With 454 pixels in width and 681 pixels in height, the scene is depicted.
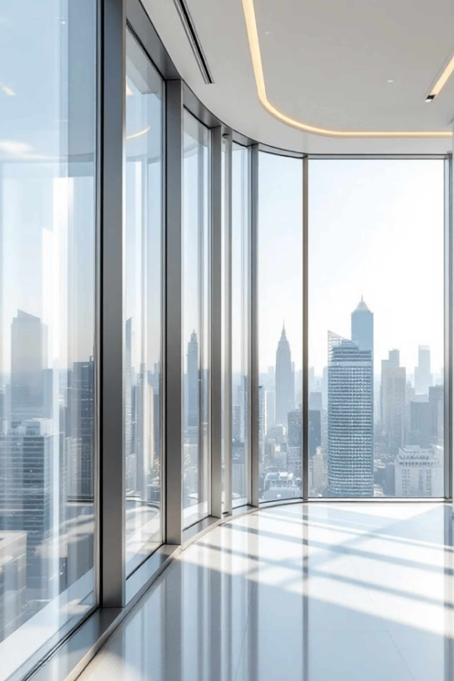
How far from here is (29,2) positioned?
313cm

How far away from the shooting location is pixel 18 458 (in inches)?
119

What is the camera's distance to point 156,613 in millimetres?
4315

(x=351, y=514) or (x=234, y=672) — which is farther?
(x=351, y=514)

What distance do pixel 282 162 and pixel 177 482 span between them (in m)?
3.99

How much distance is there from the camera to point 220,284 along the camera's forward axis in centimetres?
695

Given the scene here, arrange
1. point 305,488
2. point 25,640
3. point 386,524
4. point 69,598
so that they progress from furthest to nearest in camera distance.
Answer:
point 305,488 > point 386,524 > point 69,598 > point 25,640

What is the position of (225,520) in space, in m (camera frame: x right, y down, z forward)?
(-0.01, 1.70, 6.88)

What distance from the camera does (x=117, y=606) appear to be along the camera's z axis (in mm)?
4168

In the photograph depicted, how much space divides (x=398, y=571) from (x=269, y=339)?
3.33 m

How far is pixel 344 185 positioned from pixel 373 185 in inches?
12.7

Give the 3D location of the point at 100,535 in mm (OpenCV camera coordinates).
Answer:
(-720, 1109, 4149)

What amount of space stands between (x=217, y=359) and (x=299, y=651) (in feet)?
11.6

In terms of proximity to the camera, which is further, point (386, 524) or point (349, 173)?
point (349, 173)

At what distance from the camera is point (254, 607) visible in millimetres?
4418

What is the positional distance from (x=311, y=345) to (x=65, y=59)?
510cm

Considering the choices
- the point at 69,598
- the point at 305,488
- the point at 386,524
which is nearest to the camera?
the point at 69,598

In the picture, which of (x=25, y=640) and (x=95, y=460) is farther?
(x=95, y=460)

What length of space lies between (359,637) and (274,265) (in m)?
4.75

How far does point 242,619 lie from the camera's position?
4.21m

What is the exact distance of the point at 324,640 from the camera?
12.8 ft

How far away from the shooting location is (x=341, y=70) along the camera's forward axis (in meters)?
5.82

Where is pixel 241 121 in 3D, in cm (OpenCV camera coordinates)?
(14, -210, 698)
